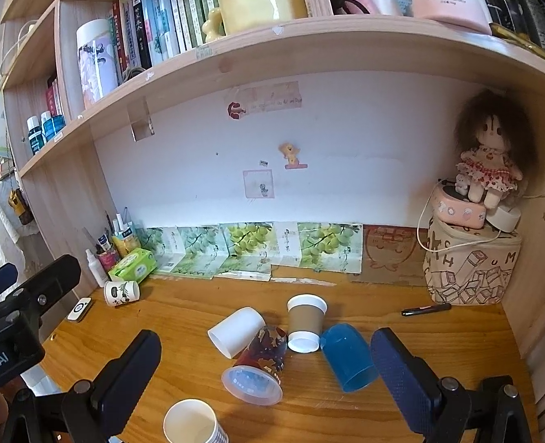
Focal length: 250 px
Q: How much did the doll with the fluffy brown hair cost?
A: I can't tell the doll's price from the photo.
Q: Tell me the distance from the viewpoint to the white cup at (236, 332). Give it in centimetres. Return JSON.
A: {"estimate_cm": 38.9}
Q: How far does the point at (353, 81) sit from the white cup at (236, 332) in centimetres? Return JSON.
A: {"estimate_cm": 51.1}
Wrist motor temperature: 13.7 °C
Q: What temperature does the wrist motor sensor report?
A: The wrist motor sensor reports 13.7 °C.
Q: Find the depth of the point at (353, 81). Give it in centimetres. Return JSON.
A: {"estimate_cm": 42.1}
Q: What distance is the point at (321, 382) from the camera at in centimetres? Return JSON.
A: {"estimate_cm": 32.4}
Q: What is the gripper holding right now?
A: Nothing
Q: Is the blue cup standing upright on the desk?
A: No, the blue cup is tipped over on its side.
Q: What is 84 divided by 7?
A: 84 divided by 7 is 12.
